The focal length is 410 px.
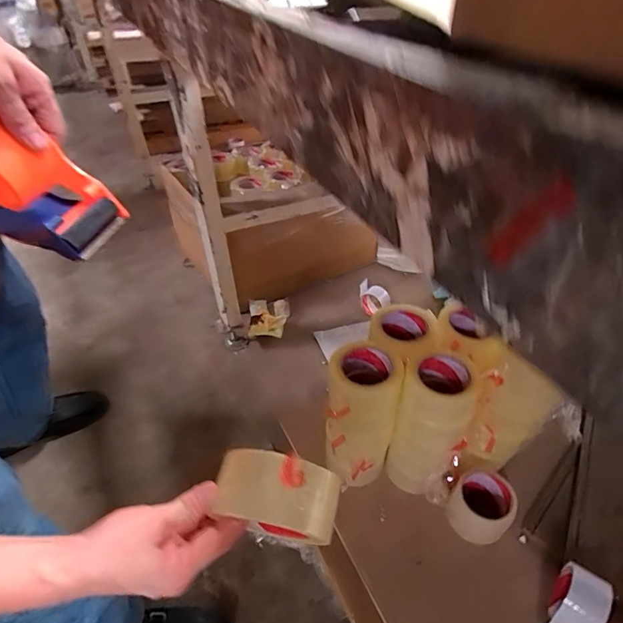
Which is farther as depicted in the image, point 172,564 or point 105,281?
point 105,281

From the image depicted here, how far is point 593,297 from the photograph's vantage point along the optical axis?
0.152 m

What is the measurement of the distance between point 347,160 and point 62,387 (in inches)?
41.05

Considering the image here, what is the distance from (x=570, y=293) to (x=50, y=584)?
0.364 m

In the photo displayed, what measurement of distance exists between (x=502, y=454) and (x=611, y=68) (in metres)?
0.652

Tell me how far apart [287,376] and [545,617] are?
748 mm

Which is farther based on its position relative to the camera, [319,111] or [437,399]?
[437,399]

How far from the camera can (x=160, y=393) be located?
107.0 centimetres

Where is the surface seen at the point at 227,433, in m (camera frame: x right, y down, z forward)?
(-0.193, 0.291, 0.961)

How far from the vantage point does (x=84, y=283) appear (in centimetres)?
135.2

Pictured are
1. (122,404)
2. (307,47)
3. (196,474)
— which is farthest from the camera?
(122,404)

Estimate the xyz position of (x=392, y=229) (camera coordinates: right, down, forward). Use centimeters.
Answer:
(5.3, -5.2, 26.6)

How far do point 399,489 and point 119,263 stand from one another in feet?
3.831

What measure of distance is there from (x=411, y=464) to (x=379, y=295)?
0.666 metres

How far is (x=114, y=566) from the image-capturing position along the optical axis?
0.949ft

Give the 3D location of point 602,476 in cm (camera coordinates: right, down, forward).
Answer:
(54.0, 30.7, 70.6)

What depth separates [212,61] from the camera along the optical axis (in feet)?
1.663

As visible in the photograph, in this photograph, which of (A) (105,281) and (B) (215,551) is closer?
(B) (215,551)

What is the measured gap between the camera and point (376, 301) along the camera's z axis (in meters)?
1.274

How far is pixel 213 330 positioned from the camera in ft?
4.013

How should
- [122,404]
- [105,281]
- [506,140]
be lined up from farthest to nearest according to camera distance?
[105,281] > [122,404] > [506,140]

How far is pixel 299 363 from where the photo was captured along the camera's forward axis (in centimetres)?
114.8

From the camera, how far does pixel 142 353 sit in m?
1.179
